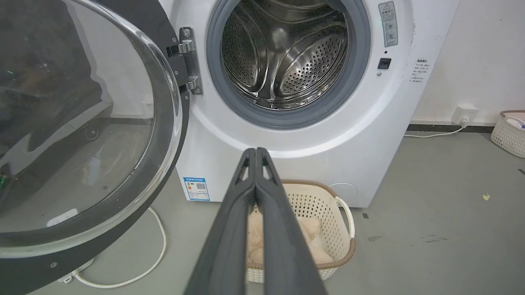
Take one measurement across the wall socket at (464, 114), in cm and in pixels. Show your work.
Actual span ~ 10.8 cm
Opposite edges: (454, 110), (473, 119)
Span in the image = sqrt((473 - 454)**2 + (119 - 110)**2) = 21 px
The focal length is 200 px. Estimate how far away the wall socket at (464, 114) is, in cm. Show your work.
Depth = focal length * actual span / span in the image = 200 * 10.8 / 21 = 102.9 cm
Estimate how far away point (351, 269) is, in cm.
53.3
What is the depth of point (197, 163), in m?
0.579
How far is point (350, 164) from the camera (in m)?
0.547
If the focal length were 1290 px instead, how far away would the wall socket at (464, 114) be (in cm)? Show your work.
Depth = focal length * actual span / span in the image = 1290 * 10.8 / 21 = 663.4 cm
